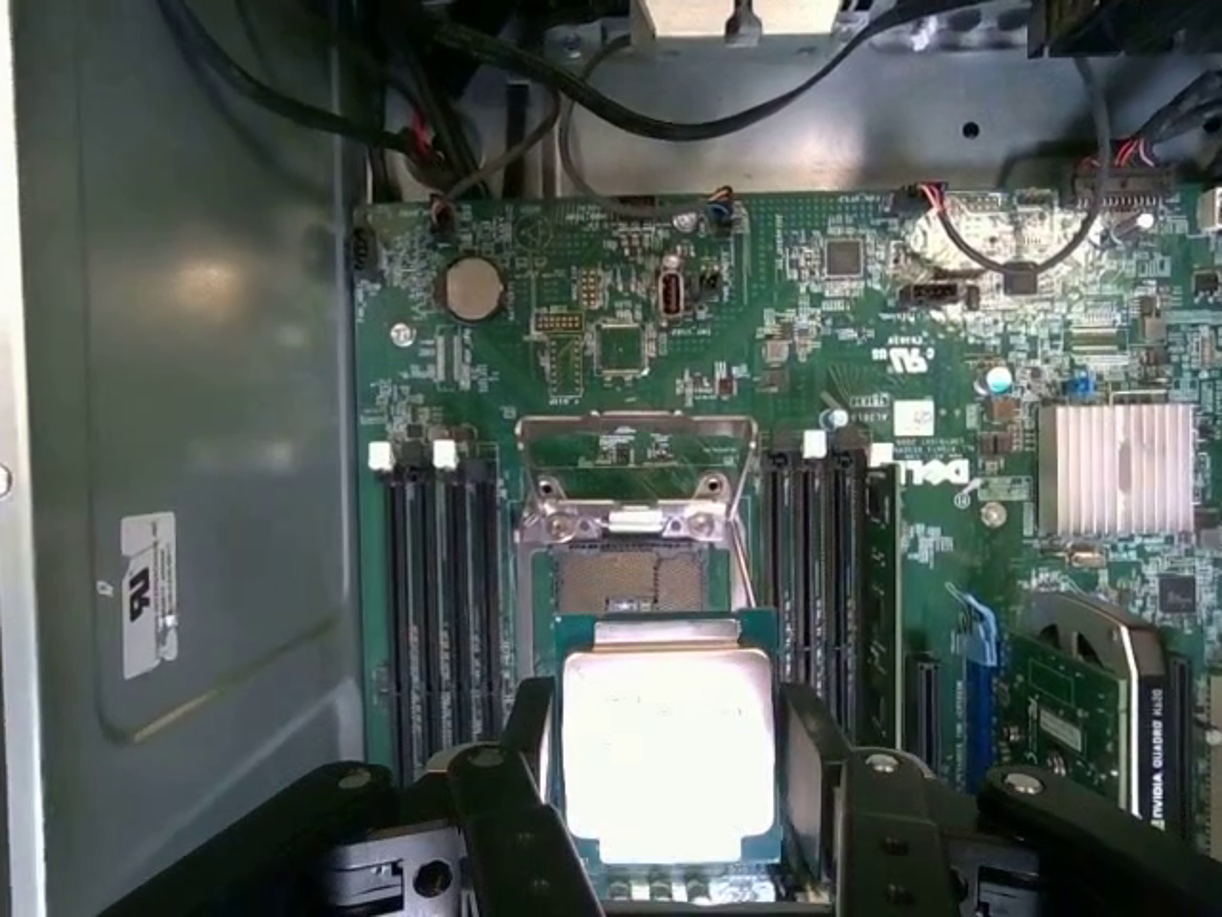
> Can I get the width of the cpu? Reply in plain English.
3.8 cm
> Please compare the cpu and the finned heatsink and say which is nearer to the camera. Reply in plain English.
The cpu, I think.
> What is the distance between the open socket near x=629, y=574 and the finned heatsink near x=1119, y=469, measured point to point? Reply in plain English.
Roughly 16.1 cm in a straight line.
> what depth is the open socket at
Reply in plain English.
That's 24.9 cm.
